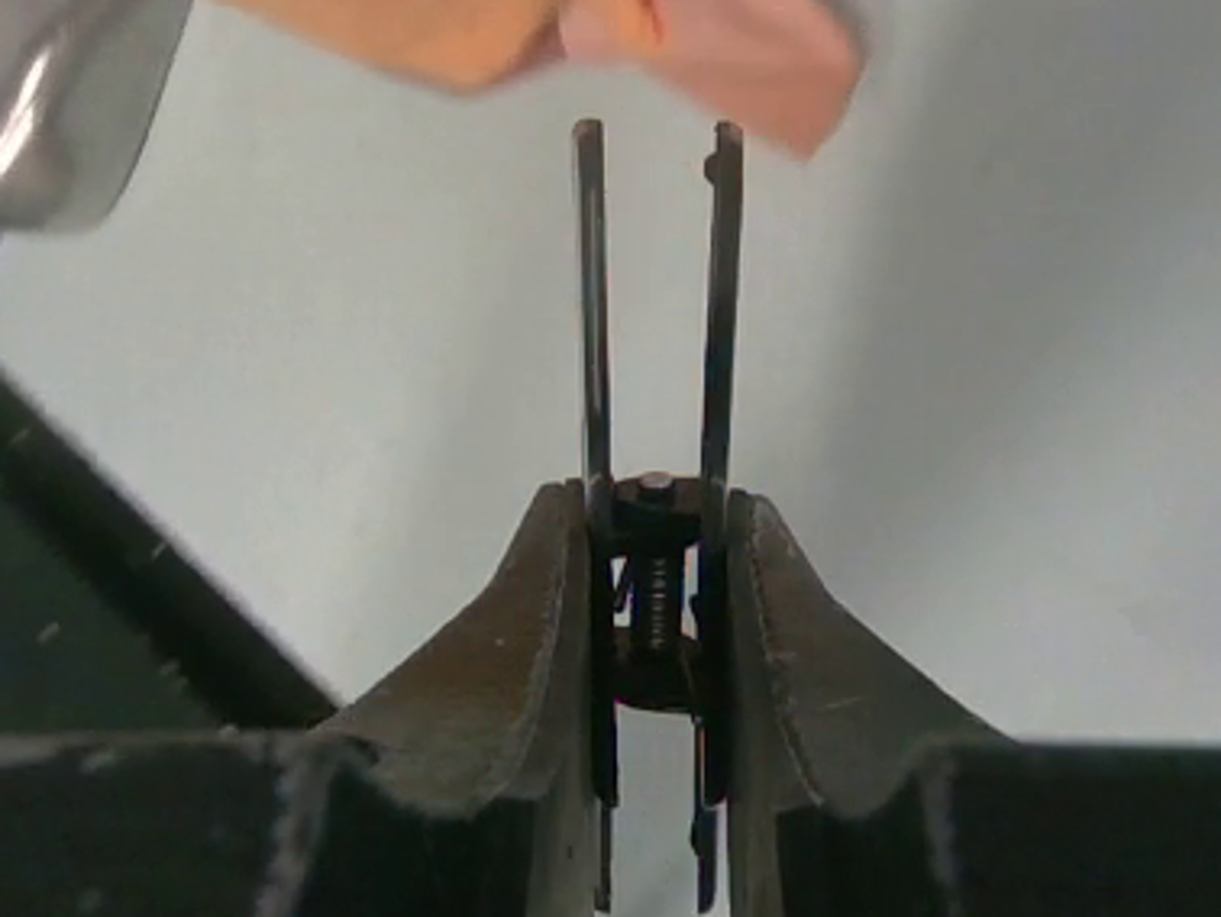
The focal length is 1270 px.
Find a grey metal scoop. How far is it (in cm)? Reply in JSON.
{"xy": [43, 30], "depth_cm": 35.7}
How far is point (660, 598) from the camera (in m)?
0.134
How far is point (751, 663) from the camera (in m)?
0.095
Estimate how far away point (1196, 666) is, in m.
0.260
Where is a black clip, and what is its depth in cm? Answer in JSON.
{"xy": [654, 666], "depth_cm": 13.4}
